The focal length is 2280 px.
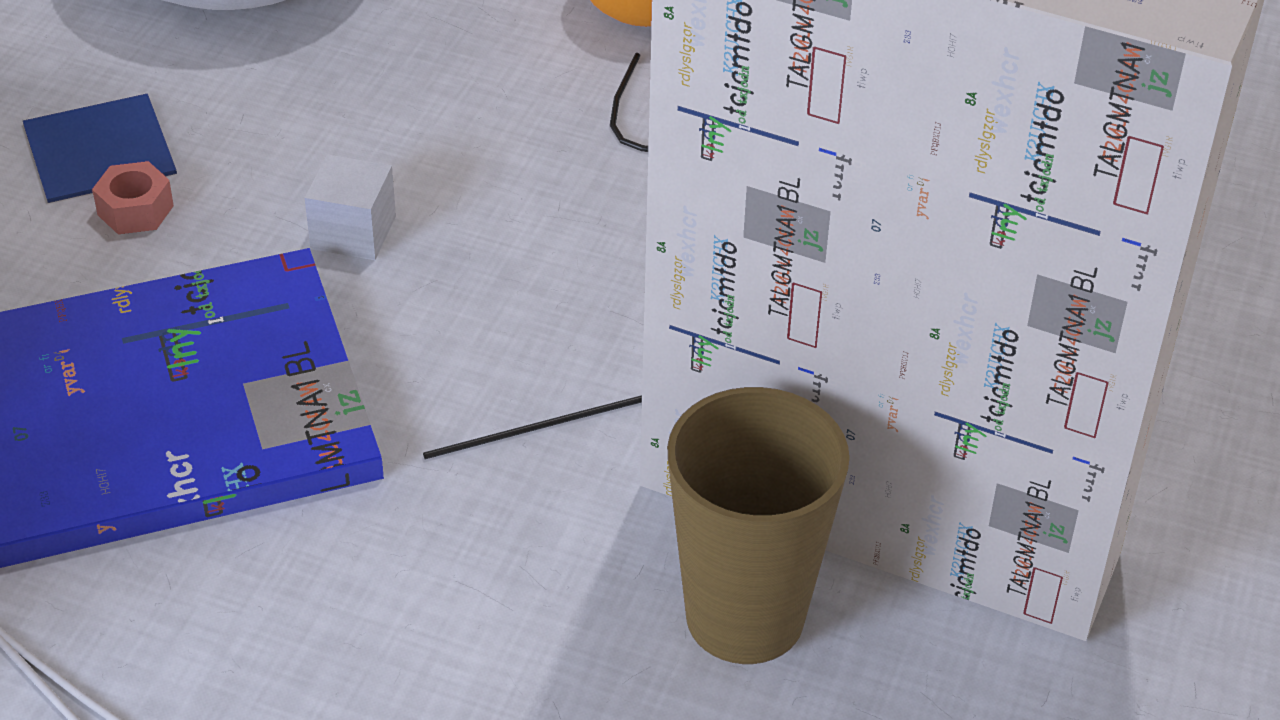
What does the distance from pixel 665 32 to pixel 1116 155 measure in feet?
0.546

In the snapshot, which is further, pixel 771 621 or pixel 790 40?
pixel 771 621

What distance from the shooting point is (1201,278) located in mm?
1097

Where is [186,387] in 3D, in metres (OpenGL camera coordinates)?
(-0.202, -0.012, -1.016)

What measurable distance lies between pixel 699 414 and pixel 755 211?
8.7 cm

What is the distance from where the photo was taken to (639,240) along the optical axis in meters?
1.110

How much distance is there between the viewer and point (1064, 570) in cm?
91.8

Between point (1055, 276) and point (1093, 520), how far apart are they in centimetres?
12.2

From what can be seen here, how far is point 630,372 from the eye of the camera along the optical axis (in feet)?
3.433

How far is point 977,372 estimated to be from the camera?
86.5 centimetres

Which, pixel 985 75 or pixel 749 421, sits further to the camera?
pixel 749 421

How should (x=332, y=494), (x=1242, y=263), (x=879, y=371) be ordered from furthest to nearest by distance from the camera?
(x=1242, y=263), (x=332, y=494), (x=879, y=371)

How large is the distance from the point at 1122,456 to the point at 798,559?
12.9 centimetres

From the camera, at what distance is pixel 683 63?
825mm

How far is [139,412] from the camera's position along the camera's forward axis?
3.295 ft

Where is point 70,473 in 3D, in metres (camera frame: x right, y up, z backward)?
(-0.244, -0.049, -0.978)

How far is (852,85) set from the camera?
2.621ft
